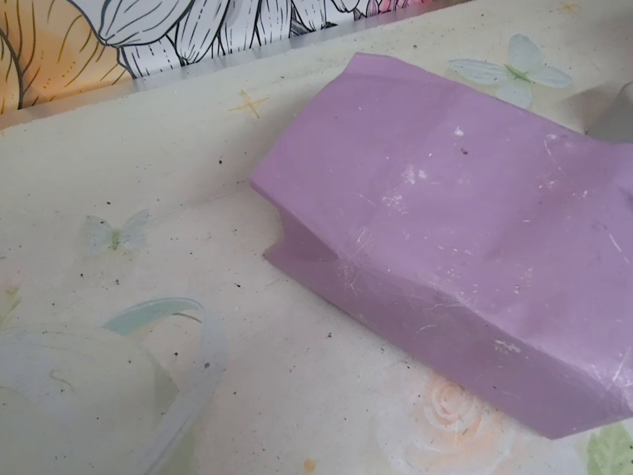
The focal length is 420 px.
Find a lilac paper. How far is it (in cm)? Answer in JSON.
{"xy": [483, 231], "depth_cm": 20.6}
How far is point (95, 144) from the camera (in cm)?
31.6
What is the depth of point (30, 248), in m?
0.270
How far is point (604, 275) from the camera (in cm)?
19.1
